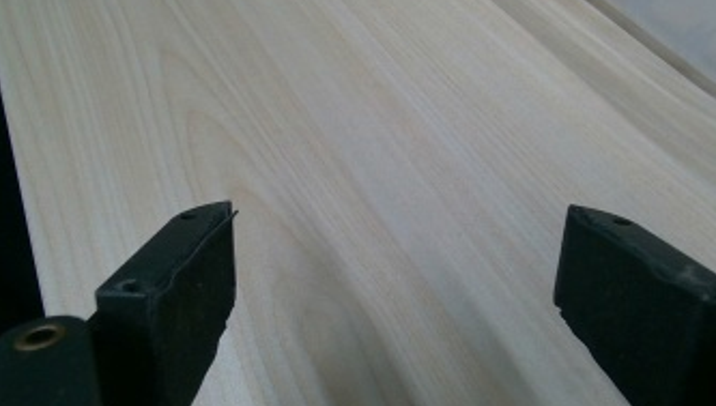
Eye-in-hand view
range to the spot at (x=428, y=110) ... 0.170 meters
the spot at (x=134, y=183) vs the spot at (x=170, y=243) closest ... The spot at (x=170, y=243)
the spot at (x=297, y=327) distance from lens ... 0.136 meters
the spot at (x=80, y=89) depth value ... 0.195 meters
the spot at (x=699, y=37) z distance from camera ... 0.154 meters
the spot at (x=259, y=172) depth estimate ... 0.164 meters
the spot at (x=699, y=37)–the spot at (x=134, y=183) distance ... 0.200 meters
